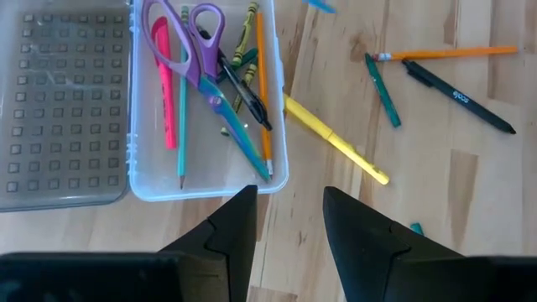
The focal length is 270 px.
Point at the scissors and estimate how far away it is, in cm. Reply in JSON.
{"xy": [202, 78], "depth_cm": 25.8}
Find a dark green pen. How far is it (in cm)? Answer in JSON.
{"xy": [372, 67], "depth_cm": 29.5}
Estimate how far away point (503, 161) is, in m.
0.290
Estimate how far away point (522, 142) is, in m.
0.297
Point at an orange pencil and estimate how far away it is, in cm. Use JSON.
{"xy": [418, 54], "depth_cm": 30.2}
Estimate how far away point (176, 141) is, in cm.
26.3
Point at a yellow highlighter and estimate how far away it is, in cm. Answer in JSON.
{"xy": [297, 110], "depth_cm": 26.9}
